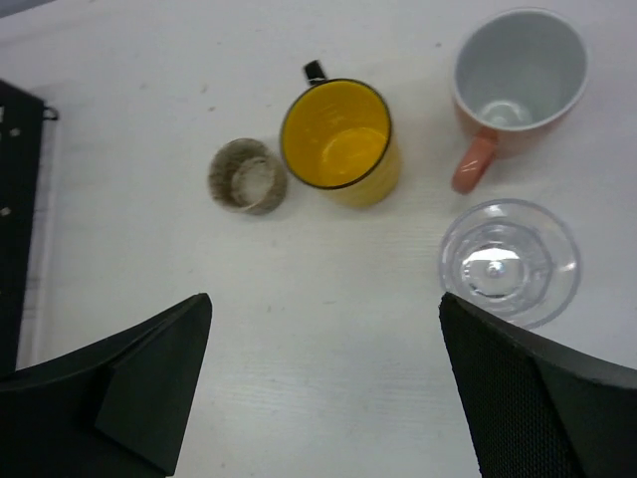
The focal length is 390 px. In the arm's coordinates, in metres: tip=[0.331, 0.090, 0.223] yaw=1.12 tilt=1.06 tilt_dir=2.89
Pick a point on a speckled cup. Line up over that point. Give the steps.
Speckled cup: at (249, 176)
Spot straight below the gripper: (403, 298)
Gap right in the image ≈ -0.153 m
Gap up in the image ≈ 0.124 m
Image right, in the arm's axes = (cos(yaw), sin(yaw)) = (cos(1.12), sin(1.12)) = (0.436, 0.900)
Image up, in the arm's axes = (-sin(yaw), cos(yaw)) = (-0.900, 0.436)
Move = gap right × image right + gap up × image up = -0.153 × (0.436, 0.900) + 0.124 × (-0.900, 0.436) = (-0.178, -0.084) m
Goal = tip + move = (0.331, 0.090) + (-0.178, -0.084) = (0.153, 0.006) m
Distance to move = √((-0.178)² + (-0.084)²) = 0.197 m
Lined up to begin with (within 0.02 m)? 0.197 ≥ 0.02, so no
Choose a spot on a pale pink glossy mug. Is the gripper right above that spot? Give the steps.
Pale pink glossy mug: at (521, 69)
Spot straight below the gripper: (403, 298)
Gap right in the image ≈ 0.097 m
Gap up in the image ≈ 0.162 m
Image right, in the arm's axes = (cos(yaw), sin(yaw)) = (cos(1.12), sin(1.12)) = (0.436, 0.900)
Image up, in the arm's axes = (-sin(yaw), cos(yaw)) = (-0.900, 0.436)
Move = gap right × image right + gap up × image up = 0.097 × (0.436, 0.900) + 0.162 × (-0.900, 0.436) = (-0.104, 0.158) m
Goal = tip + move = (0.331, 0.090) + (-0.104, 0.158) = (0.227, 0.248) m
Distance to move = √((-0.104)² + 0.158²) = 0.189 m
Lined up (within 0.02 m)? 0.189 ≥ 0.02, so no
